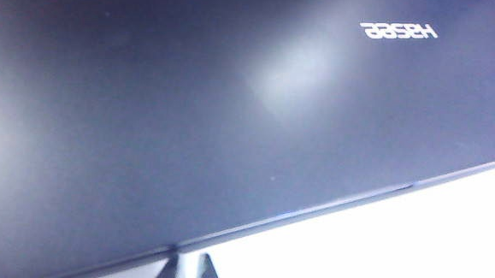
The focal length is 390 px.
Query: how far do the fingers have to go forward to get to the silver Hasee logo at x=399, y=29
(Unit: inches) Use a full sentence.
Result: For the fingertips to be even with the silver Hasee logo at x=399, y=29, the arm must advance 4.8 inches.
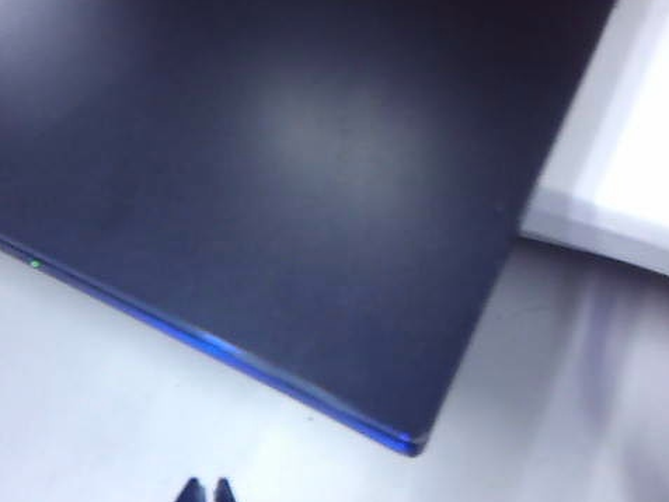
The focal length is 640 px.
Query: how far do the fingers have to go forward to get to the tiny green LED at x=35, y=264
(Unit: inches) Use a full sentence.
Result: For the fingertips to be even with the tiny green LED at x=35, y=264, the arm must advance 1.5 inches.
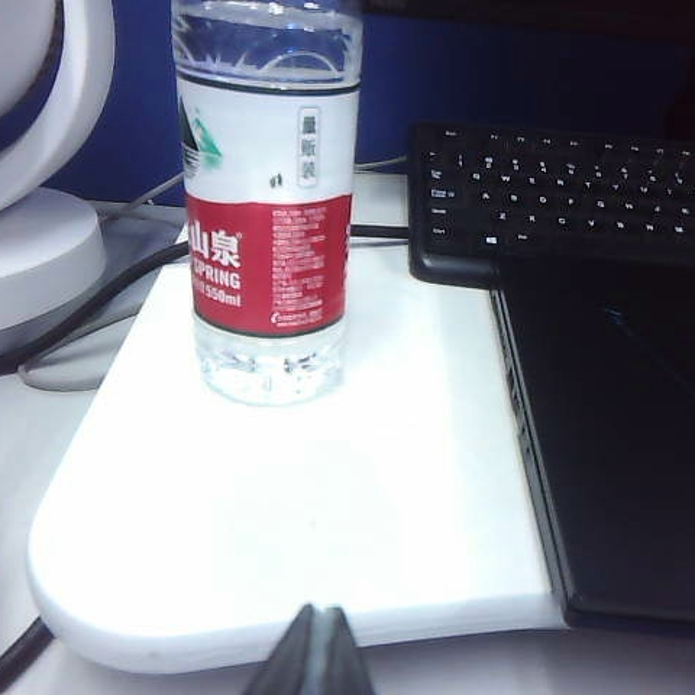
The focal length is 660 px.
Query: how far do the fingers have to go forward to get to the white board at x=287, y=550
(Unit: inches) Use a full sentence.
Result: For the fingertips to be even with the white board at x=287, y=550, the arm must advance 3.5 inches.
